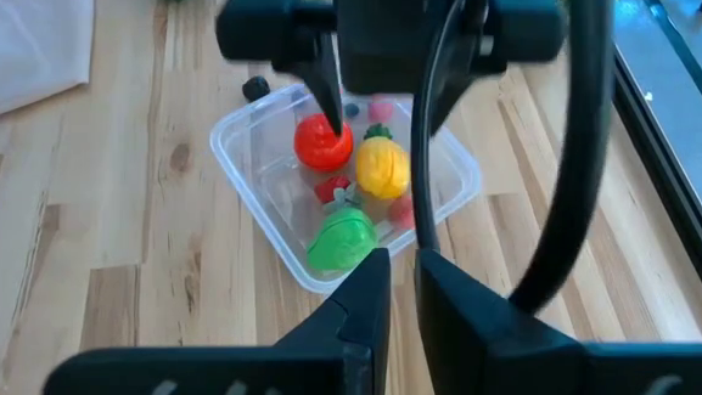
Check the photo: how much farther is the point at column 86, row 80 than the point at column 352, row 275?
0.31 m
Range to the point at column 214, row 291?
0.33 m
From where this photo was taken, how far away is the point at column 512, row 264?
0.36 m
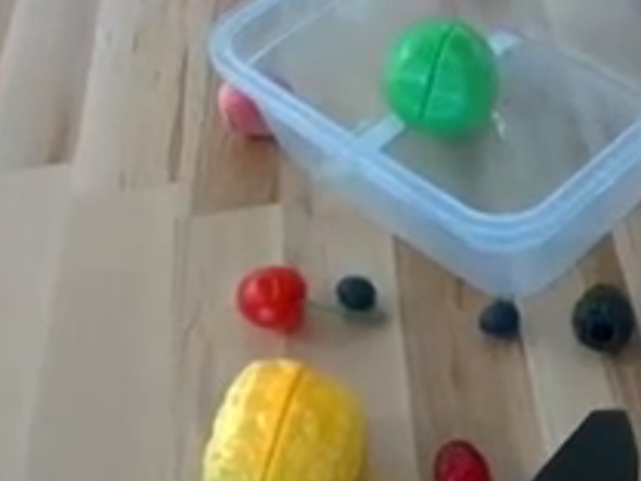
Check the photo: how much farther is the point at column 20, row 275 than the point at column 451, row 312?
0.06 m
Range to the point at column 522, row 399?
0.35 m
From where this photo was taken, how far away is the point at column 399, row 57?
0.43 m
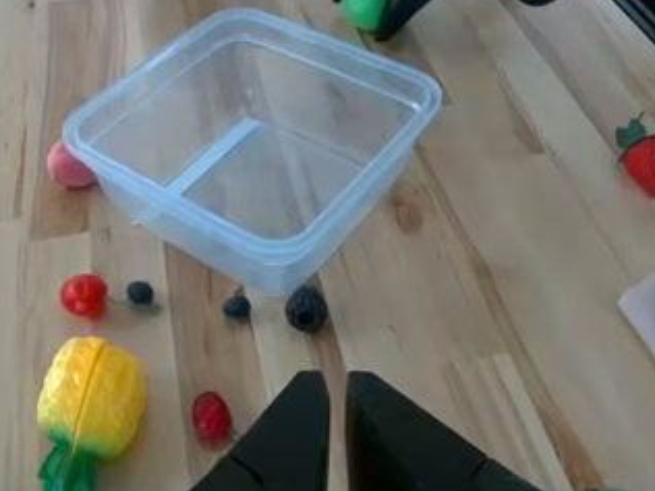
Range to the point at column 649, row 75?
0.54 m
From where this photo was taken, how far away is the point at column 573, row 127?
0.49 m
